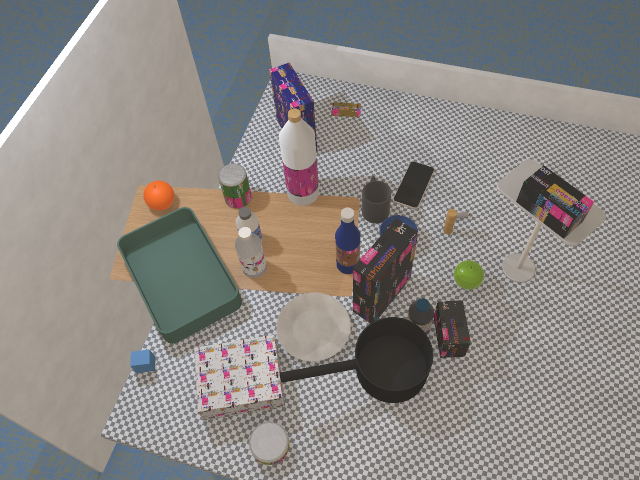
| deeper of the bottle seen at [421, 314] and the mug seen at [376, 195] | the mug |
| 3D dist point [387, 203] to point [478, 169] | 0.3 m |
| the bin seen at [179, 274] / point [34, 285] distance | 0.3 m |
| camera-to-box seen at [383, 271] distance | 1.3 m |
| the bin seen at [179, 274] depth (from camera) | 1.6 m |
